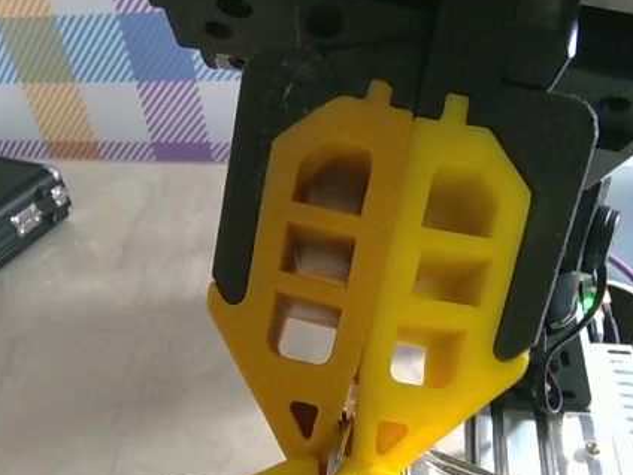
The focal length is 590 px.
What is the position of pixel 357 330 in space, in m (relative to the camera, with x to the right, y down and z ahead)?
(0.006, 0.014, 0.089)

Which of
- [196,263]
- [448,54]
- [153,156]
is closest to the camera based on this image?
[448,54]

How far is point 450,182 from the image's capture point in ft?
0.291

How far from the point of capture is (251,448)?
0.408m

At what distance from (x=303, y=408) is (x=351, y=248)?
0.027m

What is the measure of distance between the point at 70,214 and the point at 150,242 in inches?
4.93

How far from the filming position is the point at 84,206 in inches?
27.12

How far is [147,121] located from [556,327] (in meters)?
0.615

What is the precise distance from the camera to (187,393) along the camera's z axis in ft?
1.490

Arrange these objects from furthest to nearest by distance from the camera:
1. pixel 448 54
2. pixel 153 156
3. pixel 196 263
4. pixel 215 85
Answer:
pixel 153 156
pixel 215 85
pixel 196 263
pixel 448 54

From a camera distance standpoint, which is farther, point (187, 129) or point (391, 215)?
point (187, 129)

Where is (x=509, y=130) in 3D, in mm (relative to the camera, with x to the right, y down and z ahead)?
(28, -15, 85)

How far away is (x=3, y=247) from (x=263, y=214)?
592 millimetres

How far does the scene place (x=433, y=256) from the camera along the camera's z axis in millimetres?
88

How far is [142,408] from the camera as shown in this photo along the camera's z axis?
0.445 metres

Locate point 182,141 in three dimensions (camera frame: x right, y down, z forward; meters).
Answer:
(-0.189, -0.136, 0.839)

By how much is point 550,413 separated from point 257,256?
0.380 meters

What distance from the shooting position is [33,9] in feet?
2.505

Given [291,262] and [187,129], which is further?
[187,129]

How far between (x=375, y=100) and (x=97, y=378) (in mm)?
450

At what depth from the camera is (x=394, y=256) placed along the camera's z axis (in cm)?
8.7

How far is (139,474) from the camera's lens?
0.398 meters

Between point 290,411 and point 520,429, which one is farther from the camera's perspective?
point 520,429
